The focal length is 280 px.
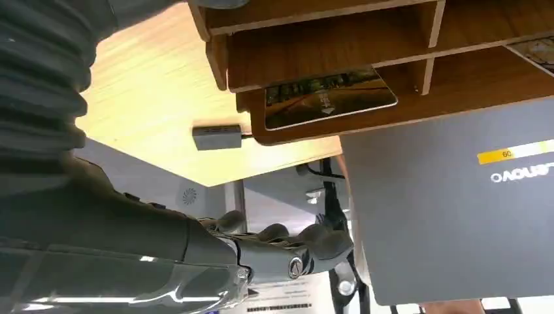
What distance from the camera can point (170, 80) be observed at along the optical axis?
1.024 ft

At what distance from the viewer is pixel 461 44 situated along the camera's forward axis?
132 mm

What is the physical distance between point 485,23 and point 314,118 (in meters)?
0.099

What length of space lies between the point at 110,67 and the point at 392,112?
273 millimetres

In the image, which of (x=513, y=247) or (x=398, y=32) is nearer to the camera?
(x=398, y=32)

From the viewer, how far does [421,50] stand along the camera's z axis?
0.135 m

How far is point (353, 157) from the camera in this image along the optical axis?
0.357m

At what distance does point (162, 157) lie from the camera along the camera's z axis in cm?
47.9

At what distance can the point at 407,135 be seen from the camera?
34.0 centimetres

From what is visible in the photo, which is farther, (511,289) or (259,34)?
(511,289)

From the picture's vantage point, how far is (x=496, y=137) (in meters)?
0.309

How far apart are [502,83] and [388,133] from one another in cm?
19.9

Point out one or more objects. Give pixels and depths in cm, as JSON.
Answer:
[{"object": "card", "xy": [329, 97], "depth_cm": 12.6}]

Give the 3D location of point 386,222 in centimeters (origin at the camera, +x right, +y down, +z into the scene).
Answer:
(12.8, 7.4, 33.4)

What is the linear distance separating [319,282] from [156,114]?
545.7cm

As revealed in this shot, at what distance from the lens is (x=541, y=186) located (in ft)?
0.954

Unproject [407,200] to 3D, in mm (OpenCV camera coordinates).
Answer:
(152, 48, 330)
